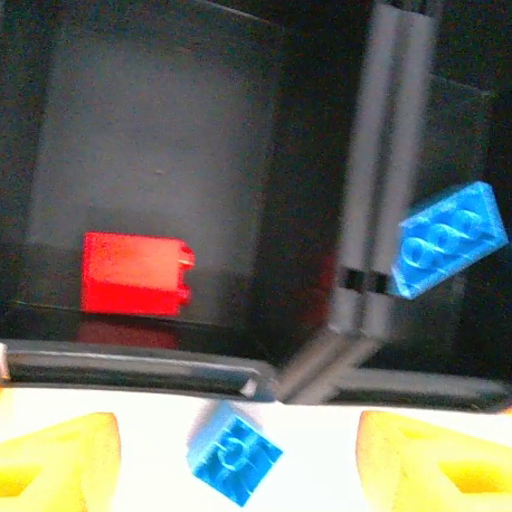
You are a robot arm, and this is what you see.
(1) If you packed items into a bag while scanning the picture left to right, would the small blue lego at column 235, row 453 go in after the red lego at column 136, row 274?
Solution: yes
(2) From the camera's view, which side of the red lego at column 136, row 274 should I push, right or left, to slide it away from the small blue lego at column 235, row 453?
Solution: right
